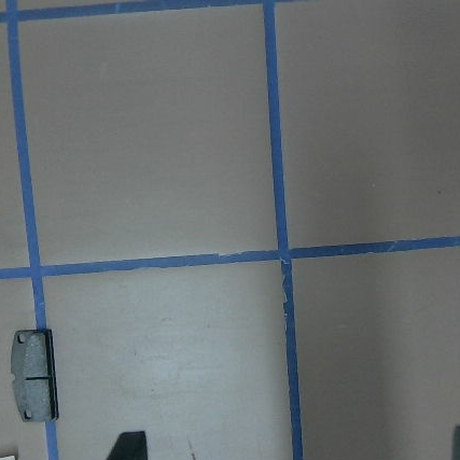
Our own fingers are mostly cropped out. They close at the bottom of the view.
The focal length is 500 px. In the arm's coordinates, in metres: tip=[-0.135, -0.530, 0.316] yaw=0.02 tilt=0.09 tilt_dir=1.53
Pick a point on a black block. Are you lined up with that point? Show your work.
Black block: at (35, 373)
Where the gripper would land: (272, 313)
Error right in the image ≈ -0.228 m
Error up in the image ≈ -0.051 m
Image right, in the arm's axes = (cos(yaw), sin(yaw)) = (cos(0.02), sin(0.02)) = (1.000, 0.020)
Image up, in the arm's axes = (-sin(yaw), cos(yaw)) = (-0.020, 1.000)
Move = error right * image right + error up * image up = -0.228 * (1.000, 0.020) + (-0.051) * (-0.020, 1.000) = (-0.227, -0.056) m
Goal = tip + move = (-0.135, -0.530) + (-0.227, -0.056) = (-0.362, -0.586) m
Distance to move = sqrt((-0.227)^2 + (-0.056)^2) = 0.234 m
Lined up (within 0.02 m)? 0.234 >= 0.02, so no
